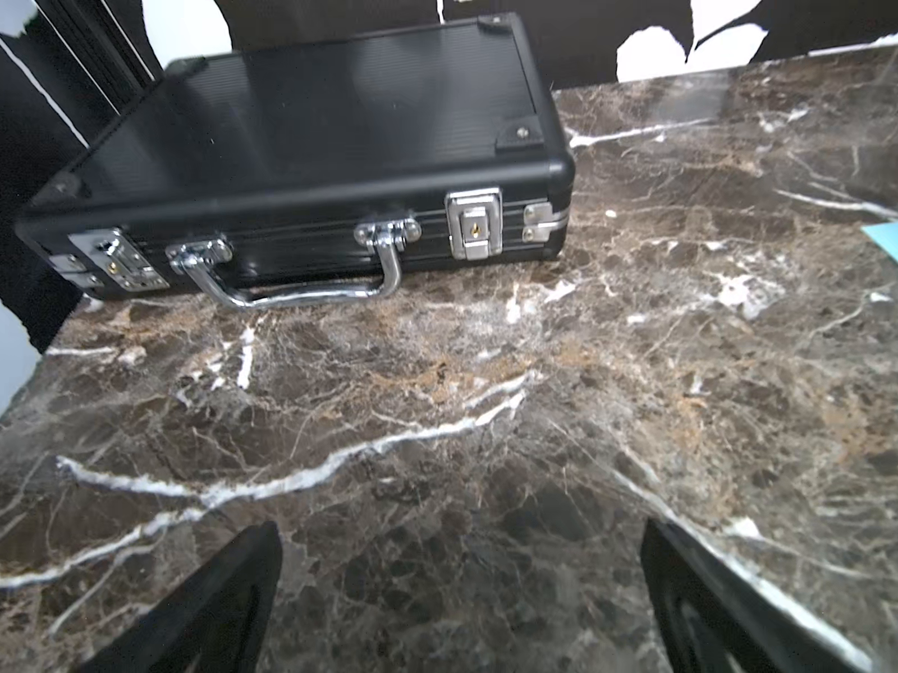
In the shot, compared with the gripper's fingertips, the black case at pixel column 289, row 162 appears higher.
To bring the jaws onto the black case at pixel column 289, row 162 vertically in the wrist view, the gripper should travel 7.0 cm up.
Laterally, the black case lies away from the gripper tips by 9.1 cm to the left.
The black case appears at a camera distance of 20.0 cm.
